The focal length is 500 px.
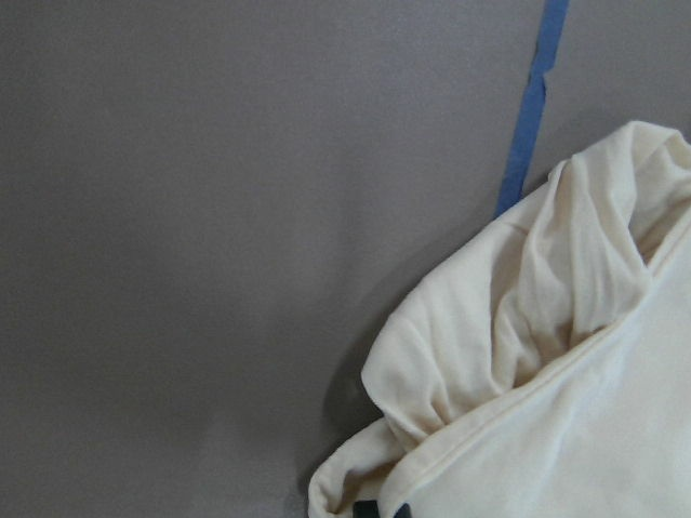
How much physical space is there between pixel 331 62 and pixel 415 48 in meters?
0.030

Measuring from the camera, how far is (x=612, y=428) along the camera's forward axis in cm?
20.0

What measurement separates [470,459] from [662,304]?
3.96 inches

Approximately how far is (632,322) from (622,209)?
0.044 meters

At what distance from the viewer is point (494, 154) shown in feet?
0.579

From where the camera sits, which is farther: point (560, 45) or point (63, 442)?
point (560, 45)

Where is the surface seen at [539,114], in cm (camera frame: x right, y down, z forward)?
(7.0, -5.2, 18.1)

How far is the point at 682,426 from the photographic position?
210mm

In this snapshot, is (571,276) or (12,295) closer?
(12,295)

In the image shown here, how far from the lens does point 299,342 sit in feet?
0.511

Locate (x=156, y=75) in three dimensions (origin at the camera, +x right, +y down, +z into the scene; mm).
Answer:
(-54, -52, 143)

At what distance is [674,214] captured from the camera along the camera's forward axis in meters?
0.193

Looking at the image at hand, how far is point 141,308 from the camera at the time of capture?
143 mm

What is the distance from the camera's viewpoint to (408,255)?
16.6 centimetres

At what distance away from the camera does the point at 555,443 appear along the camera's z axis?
18.7 centimetres

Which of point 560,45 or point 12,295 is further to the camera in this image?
point 560,45

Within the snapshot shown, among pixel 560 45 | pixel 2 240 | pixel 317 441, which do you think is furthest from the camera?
pixel 560 45

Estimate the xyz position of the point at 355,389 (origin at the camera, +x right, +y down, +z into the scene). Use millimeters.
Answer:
(3, 42, 163)

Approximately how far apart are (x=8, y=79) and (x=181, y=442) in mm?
110

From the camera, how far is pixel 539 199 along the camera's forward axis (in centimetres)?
18.0

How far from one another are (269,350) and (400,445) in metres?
0.055

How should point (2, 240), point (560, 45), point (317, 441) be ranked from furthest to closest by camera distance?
point (560, 45) → point (317, 441) → point (2, 240)

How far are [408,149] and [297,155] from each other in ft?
0.122
